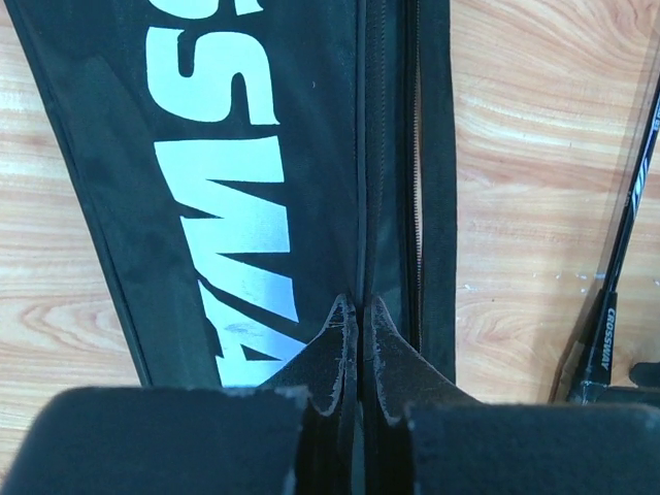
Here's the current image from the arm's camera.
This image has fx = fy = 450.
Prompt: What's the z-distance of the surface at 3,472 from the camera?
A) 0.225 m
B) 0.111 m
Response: A

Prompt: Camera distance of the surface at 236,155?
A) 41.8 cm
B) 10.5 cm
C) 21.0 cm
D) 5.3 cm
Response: C

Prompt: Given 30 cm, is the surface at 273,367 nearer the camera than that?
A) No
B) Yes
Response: B

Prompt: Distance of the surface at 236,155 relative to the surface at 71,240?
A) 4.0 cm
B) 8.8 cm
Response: B

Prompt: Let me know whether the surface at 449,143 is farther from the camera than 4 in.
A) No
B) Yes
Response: B

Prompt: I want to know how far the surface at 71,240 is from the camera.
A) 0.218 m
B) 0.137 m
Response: A

